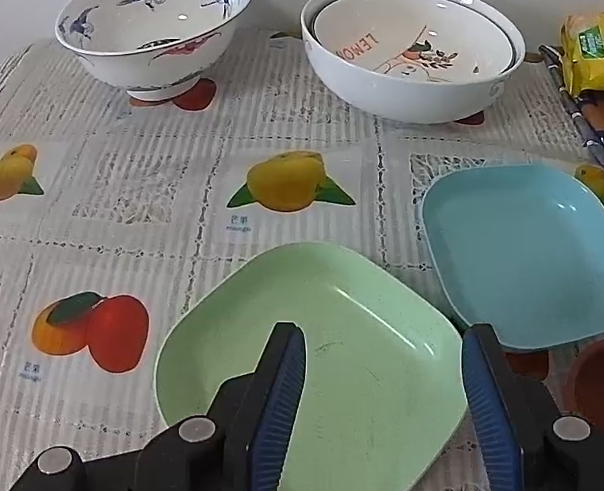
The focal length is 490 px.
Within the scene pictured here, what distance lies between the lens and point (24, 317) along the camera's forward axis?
0.29 m

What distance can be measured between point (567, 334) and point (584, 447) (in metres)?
0.24

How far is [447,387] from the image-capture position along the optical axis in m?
0.24

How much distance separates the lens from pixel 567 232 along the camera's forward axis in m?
0.32

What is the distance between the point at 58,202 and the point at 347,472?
0.919 feet

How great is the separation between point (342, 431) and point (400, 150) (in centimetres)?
22.2

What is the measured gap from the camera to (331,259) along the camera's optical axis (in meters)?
0.28

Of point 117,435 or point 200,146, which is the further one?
point 200,146

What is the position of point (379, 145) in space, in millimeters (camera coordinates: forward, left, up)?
(370, -59, 77)

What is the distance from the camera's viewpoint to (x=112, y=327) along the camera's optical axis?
11.32 inches

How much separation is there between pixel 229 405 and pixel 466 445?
0.20m

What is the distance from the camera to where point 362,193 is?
1.138 feet

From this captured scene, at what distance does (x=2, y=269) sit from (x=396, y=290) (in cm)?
27.6

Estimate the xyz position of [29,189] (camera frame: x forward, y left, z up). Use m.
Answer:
(0.354, 0.224, 0.041)

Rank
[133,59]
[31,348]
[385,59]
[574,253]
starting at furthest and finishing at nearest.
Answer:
1. [385,59]
2. [133,59]
3. [574,253]
4. [31,348]

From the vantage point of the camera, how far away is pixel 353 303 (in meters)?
0.28

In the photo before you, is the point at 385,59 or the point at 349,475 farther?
the point at 385,59

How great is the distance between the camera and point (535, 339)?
0.27 metres

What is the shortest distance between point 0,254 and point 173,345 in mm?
179

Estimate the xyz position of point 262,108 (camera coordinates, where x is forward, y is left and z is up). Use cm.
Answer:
(41.1, 3.6, 11.7)

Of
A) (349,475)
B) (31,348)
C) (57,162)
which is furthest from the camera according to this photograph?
(57,162)

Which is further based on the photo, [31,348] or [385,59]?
[385,59]

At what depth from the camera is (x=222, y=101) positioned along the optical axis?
0.42 m
